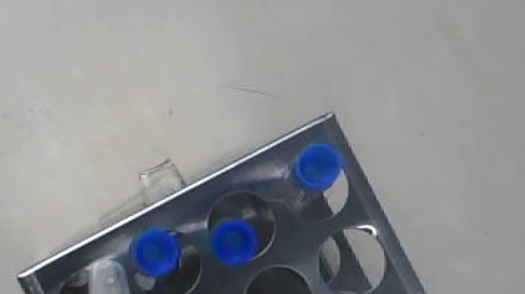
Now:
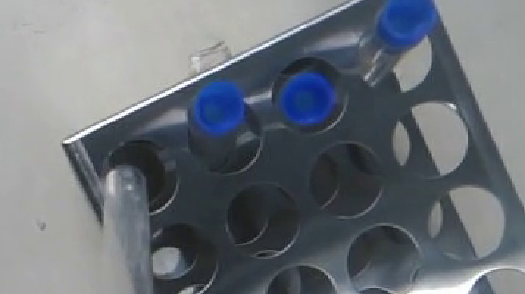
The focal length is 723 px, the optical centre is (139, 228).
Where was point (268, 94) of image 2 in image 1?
[205, 224]
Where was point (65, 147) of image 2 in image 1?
[20, 280]
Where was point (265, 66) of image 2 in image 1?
[202, 196]
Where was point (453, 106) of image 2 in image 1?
[372, 231]
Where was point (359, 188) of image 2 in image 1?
out of view
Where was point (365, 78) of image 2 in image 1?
[289, 208]
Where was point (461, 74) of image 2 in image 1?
[375, 202]
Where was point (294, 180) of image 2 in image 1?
out of view
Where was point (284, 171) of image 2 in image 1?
out of view
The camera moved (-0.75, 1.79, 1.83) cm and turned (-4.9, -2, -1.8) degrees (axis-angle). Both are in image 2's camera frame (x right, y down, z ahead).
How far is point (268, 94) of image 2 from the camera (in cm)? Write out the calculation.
Same point in image 1: (205, 224)
Lens distortion: small
With the camera's turn undone = (205, 224) rotated by (4.9, 2, 1.8) degrees = (232, 164)
Disparity in y = 164 - 94 = 70 px
Pixels from centre = 164 - 228 = -64 px
Depth = (focal length · move down - pixels from centre · move ahead) / disparity = (723 · 1.79 - (-64) · 1.83) / 70 = (1294.17 - (-117.12)) / 70 = 1411.29 / 70 = 20.2 cm
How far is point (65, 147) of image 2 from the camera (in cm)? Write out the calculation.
Same point in image 1: (20, 280)
Lens distortion: small
With the camera's turn undone = (20, 280) rotated by (4.9, 2, 1.8) degrees = (45, 215)
Disparity in y = 215 - 147 = 68 px
Pixels from centre = 215 - 228 = -13 px
Depth = (focal length · move down - pixels from centre · move ahead) / disparity = (723 · 1.79 - (-13) · 1.83) / 68 = (1294.17 - (-23.79)) / 68 = 1317.96 / 68 = 19.4 cm
